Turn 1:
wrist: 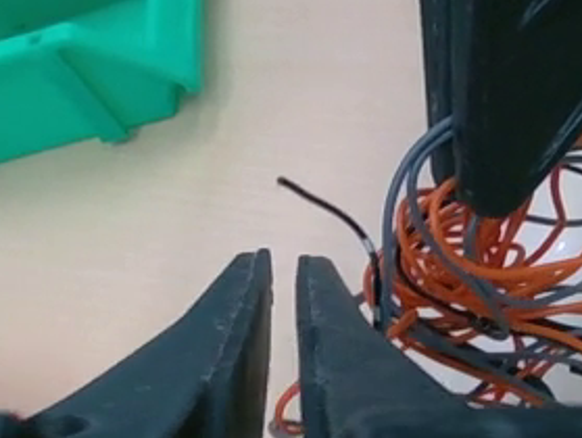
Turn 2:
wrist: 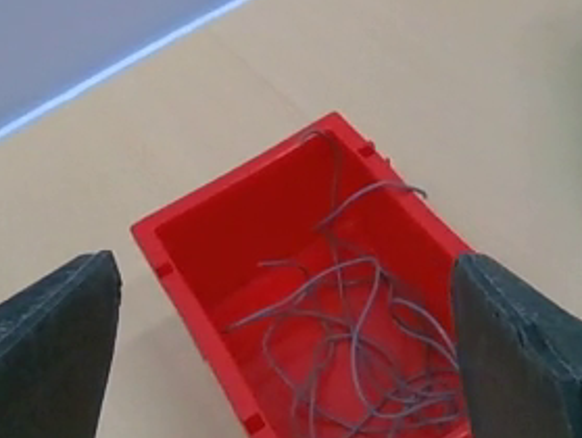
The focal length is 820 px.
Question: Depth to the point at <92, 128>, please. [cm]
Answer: about 55.9 centimetres

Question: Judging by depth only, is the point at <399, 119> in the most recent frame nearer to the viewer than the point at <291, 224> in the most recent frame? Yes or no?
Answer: no

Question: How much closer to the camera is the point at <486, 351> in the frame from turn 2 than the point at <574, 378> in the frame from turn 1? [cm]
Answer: 16.4 centimetres

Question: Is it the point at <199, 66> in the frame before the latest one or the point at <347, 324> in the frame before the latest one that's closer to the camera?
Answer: the point at <347, 324> in the frame before the latest one

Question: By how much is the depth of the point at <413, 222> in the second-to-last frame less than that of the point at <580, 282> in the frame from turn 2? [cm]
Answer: 25.5 centimetres

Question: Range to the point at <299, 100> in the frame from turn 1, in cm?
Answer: about 39.7 centimetres

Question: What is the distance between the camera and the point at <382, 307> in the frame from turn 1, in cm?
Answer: about 17.1 centimetres

